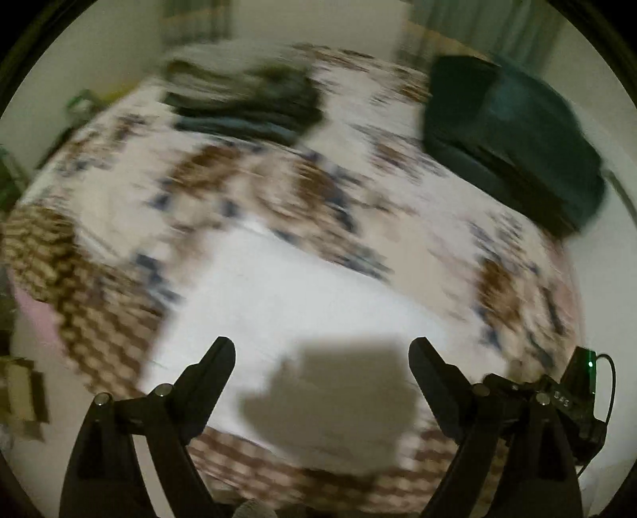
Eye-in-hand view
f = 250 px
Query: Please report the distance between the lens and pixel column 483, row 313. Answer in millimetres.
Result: 329 millimetres
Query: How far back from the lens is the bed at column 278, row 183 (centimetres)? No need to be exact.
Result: 39 centimetres
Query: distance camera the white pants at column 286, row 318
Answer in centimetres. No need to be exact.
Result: 29 centimetres
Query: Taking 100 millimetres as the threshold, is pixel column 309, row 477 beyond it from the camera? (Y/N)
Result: Y
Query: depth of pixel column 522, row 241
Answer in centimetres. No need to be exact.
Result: 44 centimetres
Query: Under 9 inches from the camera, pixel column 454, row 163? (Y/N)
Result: N
